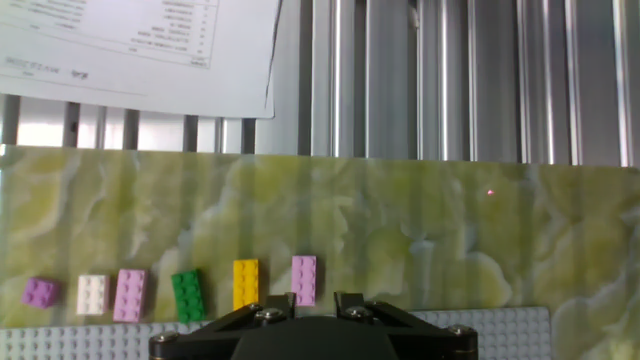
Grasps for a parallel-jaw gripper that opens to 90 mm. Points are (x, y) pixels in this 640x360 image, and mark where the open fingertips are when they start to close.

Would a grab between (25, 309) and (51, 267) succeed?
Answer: Yes

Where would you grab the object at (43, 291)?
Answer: [[34, 331], [53, 251]]

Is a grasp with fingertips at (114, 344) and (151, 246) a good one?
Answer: Yes

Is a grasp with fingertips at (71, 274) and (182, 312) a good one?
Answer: No

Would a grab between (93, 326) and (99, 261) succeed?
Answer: Yes

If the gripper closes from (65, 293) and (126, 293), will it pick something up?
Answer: No

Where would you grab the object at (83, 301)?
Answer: [[80, 340], [112, 246]]

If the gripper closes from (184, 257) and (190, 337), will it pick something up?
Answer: Yes

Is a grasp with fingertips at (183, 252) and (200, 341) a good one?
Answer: Yes

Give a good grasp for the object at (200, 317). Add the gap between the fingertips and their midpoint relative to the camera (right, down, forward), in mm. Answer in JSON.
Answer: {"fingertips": [[160, 304], [220, 289]], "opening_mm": 39, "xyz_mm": [-87, 80, 300]}

